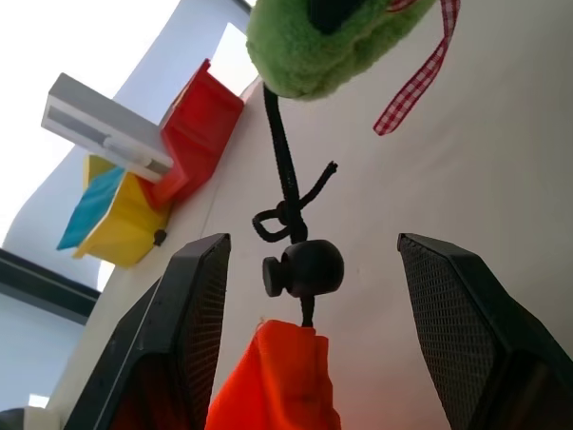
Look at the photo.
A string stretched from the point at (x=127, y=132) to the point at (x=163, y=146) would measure 0.044m.
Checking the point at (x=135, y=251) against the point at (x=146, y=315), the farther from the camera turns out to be the point at (x=135, y=251).
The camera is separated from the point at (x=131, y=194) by 0.494m.
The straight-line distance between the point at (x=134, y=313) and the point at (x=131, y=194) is 0.466m.
